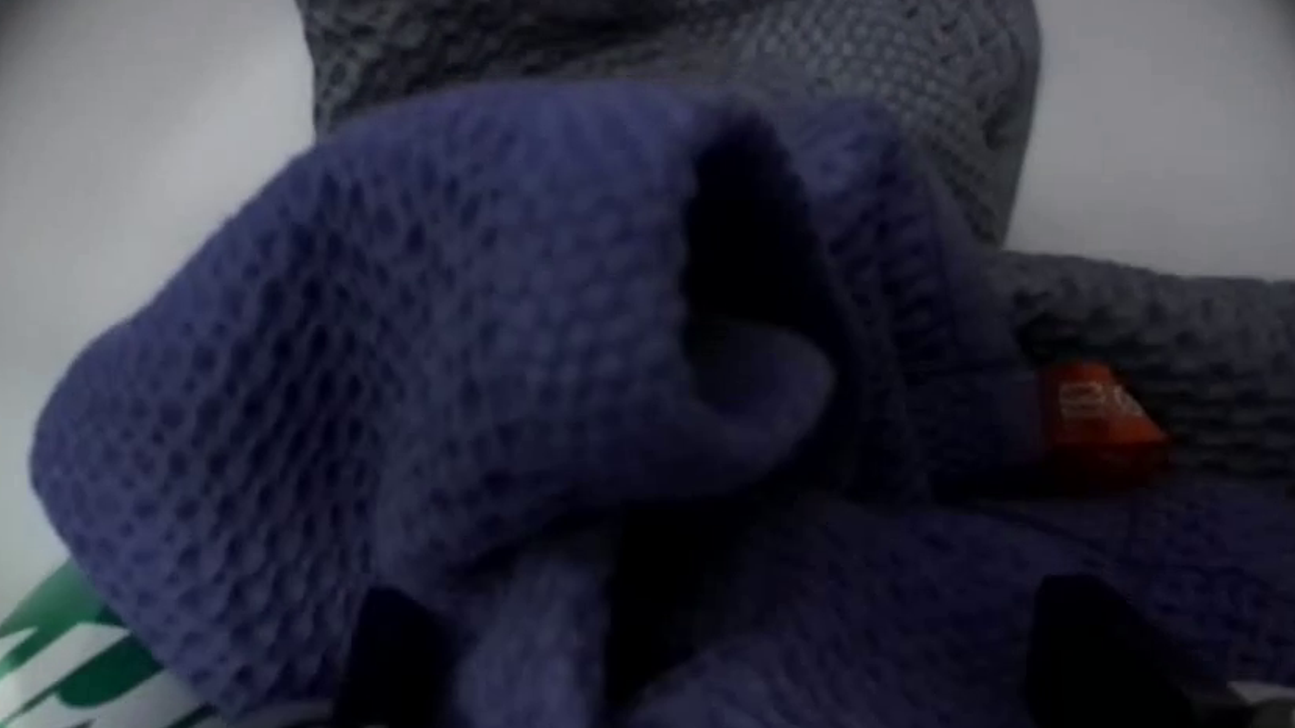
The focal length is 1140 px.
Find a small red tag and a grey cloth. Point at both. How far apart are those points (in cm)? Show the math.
Small red tag: pixel (1108, 444), depth ~ 16.7 cm
Grey cloth: pixel (894, 25), depth ~ 16.9 cm
Offset in the image plane ~ 6.9 cm
Depth offset = 16.9 - 16.7 = 0.2 cm
Straight-line distance = sqrt(offset in the image plane**2 + depth offset**2) = sqrt(6.9**2 + 0.2**2) = 6.9 cm
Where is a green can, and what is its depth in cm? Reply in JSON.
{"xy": [60, 697], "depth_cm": 14.7}
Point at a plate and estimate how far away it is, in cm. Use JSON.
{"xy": [108, 119], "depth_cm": 18.5}
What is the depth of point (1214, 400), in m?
0.170
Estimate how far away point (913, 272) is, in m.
0.151
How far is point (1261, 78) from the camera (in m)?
0.176
